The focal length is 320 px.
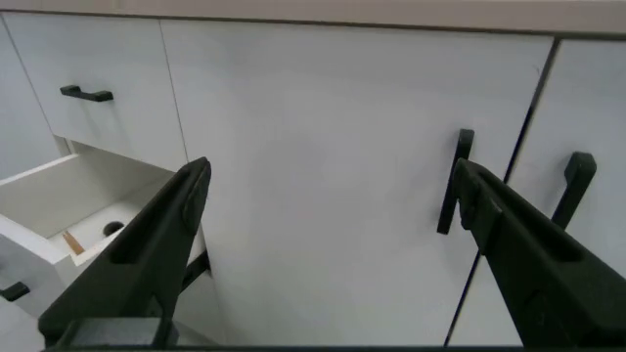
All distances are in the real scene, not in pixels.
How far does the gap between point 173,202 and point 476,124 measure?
0.841ft

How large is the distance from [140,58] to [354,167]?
1.025 feet

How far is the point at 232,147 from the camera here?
403 millimetres

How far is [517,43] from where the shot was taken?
0.226 metres

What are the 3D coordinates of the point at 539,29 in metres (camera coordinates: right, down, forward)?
(0.155, -0.100, 0.209)

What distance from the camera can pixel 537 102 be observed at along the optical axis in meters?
0.242

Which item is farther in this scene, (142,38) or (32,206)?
(32,206)

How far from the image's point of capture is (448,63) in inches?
9.95

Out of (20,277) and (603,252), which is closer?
(603,252)

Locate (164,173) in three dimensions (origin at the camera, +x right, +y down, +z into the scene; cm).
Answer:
(-36.8, -1.2, 80.9)

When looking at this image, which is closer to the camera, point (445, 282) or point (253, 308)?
point (445, 282)

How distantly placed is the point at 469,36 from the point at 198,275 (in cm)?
53.5

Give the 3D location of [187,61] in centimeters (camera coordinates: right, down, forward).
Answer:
(-14.3, -13.8, 37.2)

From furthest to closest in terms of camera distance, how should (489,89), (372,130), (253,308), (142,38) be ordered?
(253,308) > (142,38) > (372,130) > (489,89)

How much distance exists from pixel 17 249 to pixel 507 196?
50.7cm

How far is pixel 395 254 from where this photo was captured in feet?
1.207

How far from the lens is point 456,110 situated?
0.880ft

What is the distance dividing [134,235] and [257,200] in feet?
1.137

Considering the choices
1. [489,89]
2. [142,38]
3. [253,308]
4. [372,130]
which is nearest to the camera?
[489,89]

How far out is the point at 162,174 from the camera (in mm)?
803

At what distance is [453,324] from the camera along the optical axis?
1.247 ft

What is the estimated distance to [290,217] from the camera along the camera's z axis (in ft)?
1.360

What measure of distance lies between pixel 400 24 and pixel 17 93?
2.436ft
